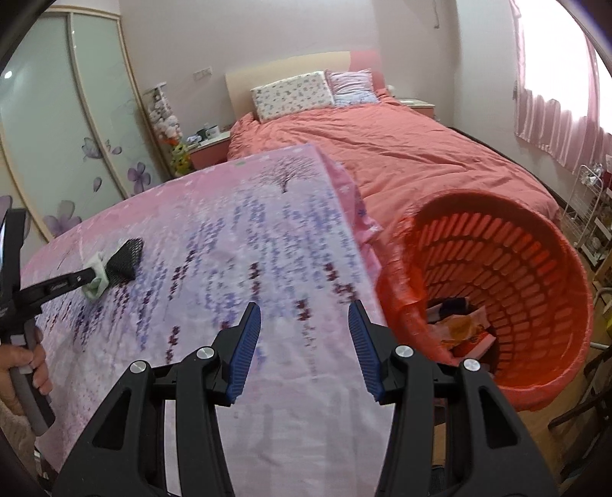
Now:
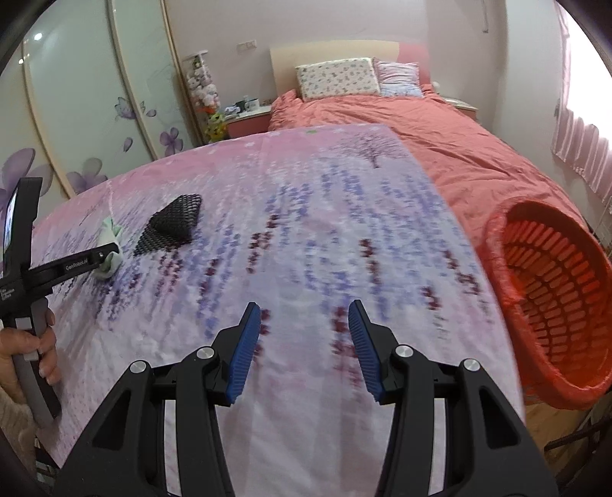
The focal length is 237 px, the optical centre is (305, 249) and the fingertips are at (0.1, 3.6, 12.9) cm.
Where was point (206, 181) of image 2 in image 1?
[150, 224]
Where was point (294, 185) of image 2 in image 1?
[212, 221]
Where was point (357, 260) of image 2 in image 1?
[245, 282]
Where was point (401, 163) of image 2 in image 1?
[310, 183]
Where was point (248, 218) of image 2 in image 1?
[174, 255]
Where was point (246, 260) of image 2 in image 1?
[169, 289]
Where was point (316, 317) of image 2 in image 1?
[209, 330]
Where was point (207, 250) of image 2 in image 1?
[145, 284]
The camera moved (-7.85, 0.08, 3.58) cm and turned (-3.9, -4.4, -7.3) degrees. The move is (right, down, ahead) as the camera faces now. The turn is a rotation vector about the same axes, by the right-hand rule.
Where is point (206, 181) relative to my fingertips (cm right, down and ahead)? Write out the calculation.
Match in image 1: (150, 224)
Lens distortion: too large to triangulate
Depth ≈ 30.0 cm
Right of the camera ≈ -13.9 cm
Down from the camera ≈ -9.5 cm
From the fingertips = (right, down, depth) - fingertips = (-13.9, -9.5, 30.0) - (0.1, 3.6, 12.9) = (-14.0, -13.1, 17.1) cm
Between the fingers? no
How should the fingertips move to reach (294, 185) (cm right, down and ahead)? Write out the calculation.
Match in image 1: (212, 221)
Lens distortion: too large to triangulate
Depth ≈ 25.5 cm
Right of the camera ≈ -1.2 cm
Down from the camera ≈ -7.1 cm
From the fingertips = (right, down, depth) - fingertips = (-1.2, -7.1, 25.5) - (0.1, 3.6, 12.9) = (-1.3, -10.7, 12.6) cm
Between the fingers? no
